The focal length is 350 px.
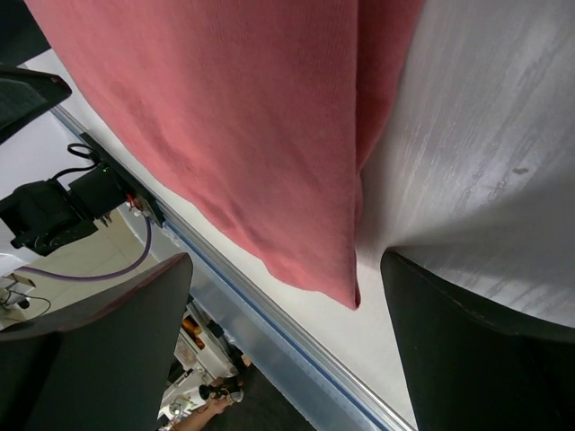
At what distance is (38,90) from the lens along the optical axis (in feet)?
0.65

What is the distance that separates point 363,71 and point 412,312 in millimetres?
76

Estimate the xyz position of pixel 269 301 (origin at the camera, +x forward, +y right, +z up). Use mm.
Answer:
(360, -17, -86)

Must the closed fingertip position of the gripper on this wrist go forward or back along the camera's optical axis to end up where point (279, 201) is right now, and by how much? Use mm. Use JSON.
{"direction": "back", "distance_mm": 22}

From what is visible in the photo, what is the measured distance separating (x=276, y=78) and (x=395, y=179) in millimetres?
57

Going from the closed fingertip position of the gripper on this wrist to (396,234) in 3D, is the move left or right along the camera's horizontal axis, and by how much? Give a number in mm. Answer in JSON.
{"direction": "right", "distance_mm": 46}

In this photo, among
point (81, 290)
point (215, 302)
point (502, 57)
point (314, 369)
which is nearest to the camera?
point (502, 57)

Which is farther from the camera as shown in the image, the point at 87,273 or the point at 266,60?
the point at 87,273

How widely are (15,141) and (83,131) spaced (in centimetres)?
27.2

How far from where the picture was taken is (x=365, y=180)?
5.31 inches

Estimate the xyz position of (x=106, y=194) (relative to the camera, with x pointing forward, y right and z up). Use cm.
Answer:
(49.1, -25.3, 3.2)

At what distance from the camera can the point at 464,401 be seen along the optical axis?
8.1 cm

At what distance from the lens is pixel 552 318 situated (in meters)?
0.11

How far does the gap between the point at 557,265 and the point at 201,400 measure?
1101 millimetres

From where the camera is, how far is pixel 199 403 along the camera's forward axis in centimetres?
100.8

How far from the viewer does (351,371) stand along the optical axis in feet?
0.99

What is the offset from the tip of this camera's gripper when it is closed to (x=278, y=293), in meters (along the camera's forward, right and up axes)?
(0.177, -0.006, -0.053)

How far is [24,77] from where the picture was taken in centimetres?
19.3

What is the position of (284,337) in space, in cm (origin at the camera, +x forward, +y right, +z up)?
(39.8, -0.3, -13.7)

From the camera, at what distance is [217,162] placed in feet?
0.44

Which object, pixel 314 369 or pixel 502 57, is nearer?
pixel 502 57

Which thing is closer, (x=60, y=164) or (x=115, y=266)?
(x=60, y=164)

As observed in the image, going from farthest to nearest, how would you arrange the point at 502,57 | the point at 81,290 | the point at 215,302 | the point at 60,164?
the point at 81,290
the point at 60,164
the point at 215,302
the point at 502,57

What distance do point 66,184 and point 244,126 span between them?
0.48m

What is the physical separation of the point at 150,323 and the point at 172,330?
22 millimetres

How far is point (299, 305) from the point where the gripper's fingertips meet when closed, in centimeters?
16.7

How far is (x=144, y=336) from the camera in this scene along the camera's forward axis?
104 millimetres
